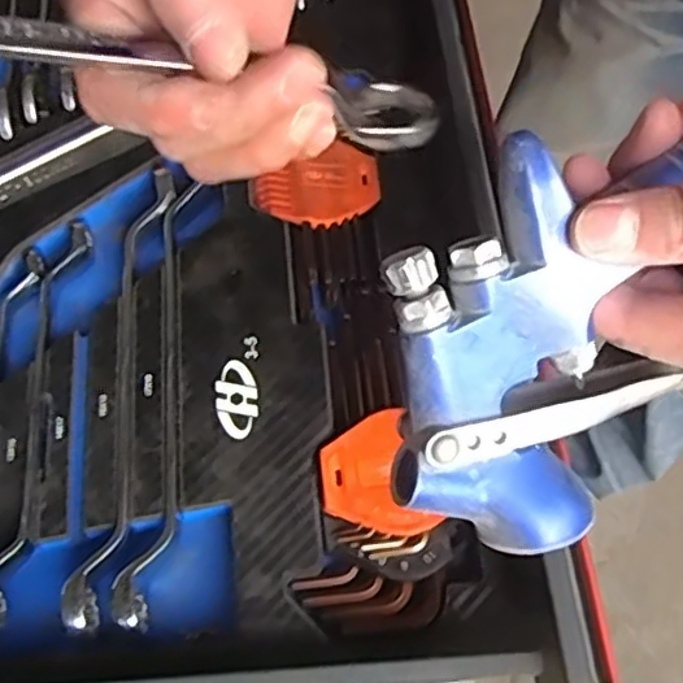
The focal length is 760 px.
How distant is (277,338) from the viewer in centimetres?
37.2

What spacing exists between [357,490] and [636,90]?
1.273ft

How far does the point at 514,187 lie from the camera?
221mm

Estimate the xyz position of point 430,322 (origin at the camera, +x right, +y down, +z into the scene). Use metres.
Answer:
(0.025, -0.005, 0.219)

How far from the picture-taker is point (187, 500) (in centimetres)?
33.4

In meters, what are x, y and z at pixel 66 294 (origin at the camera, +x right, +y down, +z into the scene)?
(-0.146, -0.025, 0.397)

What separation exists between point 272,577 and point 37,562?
10.5 centimetres

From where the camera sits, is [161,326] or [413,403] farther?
[161,326]

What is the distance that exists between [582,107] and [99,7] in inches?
17.80

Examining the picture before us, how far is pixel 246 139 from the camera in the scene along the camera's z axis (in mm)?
224

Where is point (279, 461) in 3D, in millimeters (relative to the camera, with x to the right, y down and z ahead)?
(-28, 55, 344)

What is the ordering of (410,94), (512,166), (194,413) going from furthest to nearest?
1. (194,413)
2. (410,94)
3. (512,166)

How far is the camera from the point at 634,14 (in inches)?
20.48

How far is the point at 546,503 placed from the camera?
0.769 ft

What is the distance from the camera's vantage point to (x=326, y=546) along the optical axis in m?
0.33

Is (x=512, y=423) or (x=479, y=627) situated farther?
(x=479, y=627)

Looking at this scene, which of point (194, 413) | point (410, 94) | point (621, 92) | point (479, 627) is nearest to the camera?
point (410, 94)

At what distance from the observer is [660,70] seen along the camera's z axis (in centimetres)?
55.1

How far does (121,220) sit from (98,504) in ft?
0.55

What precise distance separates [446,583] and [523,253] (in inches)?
6.55

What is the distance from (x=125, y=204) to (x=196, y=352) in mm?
108

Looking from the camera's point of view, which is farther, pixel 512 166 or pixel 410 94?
pixel 410 94

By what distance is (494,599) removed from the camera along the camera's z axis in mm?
316
